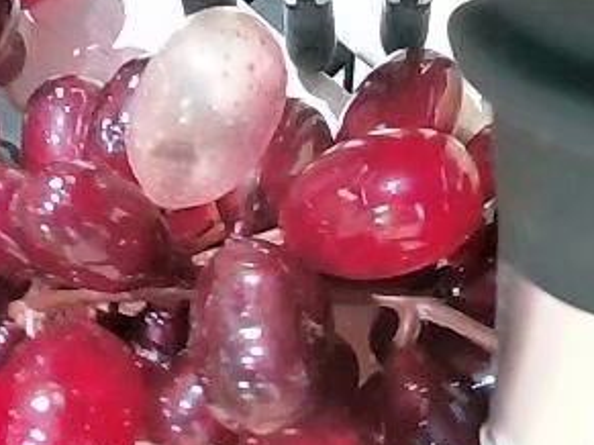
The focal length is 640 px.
### What is the true 3D distance from pixel (94,241) to pixel (3,11), in mm? Just the number.
67

### Distance from camera to pixel (94,241): does it exceed 70 millimetres? True or false?
True

### hey which is further back, pixel (64,288) or pixel (405,252)
pixel (64,288)

